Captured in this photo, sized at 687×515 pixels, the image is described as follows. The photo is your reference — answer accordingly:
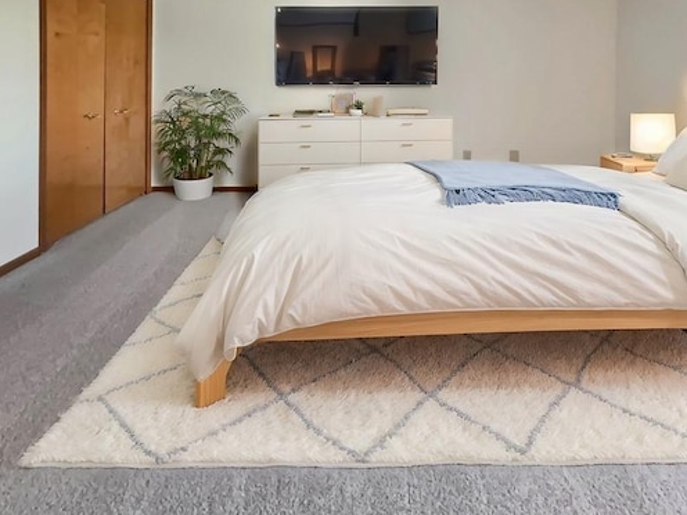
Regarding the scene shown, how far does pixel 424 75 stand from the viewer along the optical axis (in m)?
5.90

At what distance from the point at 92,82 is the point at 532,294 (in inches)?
152

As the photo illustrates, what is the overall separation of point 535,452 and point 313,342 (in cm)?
101

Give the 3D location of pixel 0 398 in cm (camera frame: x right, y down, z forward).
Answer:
(-115, 47, 210)

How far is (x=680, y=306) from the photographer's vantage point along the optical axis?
6.77 feet

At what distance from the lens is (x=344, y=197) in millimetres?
2406

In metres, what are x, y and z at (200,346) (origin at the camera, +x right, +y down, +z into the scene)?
(-0.45, 0.28, 1.96)

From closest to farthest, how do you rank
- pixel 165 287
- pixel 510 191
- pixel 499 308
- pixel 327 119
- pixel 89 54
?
pixel 499 308 → pixel 510 191 → pixel 165 287 → pixel 89 54 → pixel 327 119

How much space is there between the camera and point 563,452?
1756 millimetres

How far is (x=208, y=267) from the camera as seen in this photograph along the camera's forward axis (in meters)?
3.54

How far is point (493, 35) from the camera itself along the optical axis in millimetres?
5888

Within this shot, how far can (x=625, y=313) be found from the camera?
2.10 metres

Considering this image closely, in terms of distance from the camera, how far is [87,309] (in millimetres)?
2931

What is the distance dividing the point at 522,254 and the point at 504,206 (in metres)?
0.29

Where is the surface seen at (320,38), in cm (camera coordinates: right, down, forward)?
(-22, -214, 583)

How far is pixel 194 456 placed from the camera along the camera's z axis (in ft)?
5.78

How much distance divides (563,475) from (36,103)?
3.64 metres

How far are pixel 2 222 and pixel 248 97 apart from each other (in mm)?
3020

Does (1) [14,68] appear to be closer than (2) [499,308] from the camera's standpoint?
No

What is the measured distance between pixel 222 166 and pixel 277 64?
1.14 meters

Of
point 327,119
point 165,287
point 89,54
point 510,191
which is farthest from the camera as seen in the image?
point 327,119

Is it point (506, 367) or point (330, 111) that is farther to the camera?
point (330, 111)

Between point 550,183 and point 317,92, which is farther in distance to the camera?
point 317,92
